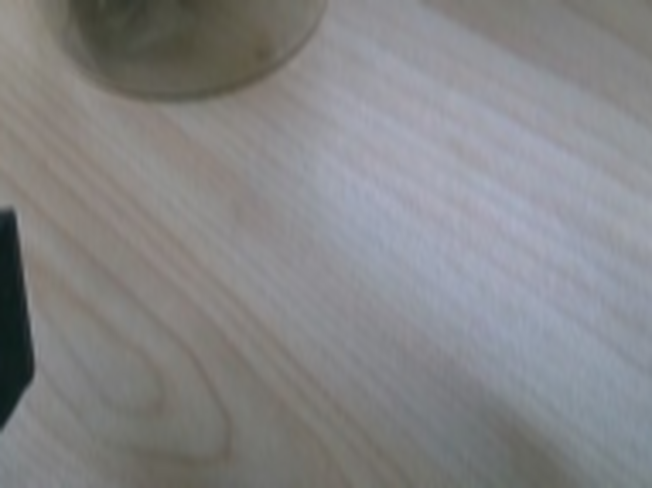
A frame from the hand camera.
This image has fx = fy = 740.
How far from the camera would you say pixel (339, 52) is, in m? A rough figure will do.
Estimated at 0.15 m.

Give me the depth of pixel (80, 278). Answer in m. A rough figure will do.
About 0.13 m from the camera.

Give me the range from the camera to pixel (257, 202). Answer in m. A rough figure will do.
Its depth is about 0.14 m.

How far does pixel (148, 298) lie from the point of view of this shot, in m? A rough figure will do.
The depth is 0.13 m.

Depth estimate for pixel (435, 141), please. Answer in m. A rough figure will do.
Roughly 0.15 m.

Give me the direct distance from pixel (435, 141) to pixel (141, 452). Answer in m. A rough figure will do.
The distance is about 0.08 m.

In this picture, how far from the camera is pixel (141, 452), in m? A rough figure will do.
It's about 0.12 m away.

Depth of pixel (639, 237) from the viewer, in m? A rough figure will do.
Looks like 0.14 m.

